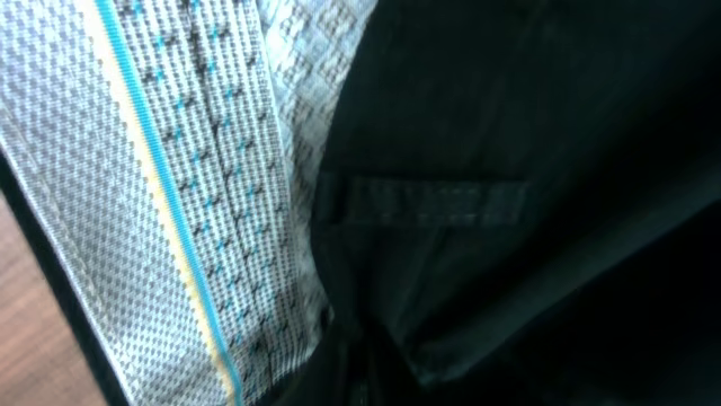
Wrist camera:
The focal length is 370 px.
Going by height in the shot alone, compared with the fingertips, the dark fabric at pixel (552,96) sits higher.
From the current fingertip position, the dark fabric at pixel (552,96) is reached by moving 6.1 centimeters right, 5.2 centimeters up and 4.7 centimeters forward.
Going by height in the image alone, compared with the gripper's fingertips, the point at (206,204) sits higher.
